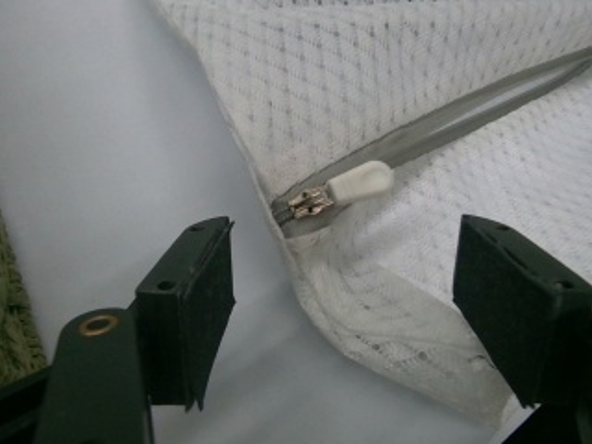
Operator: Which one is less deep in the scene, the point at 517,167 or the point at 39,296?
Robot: point at 39,296
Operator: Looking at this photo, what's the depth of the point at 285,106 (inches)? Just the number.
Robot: 4.9
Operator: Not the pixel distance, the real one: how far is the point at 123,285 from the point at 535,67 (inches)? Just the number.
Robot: 7.1
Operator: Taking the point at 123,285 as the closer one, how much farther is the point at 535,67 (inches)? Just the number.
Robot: 1.2
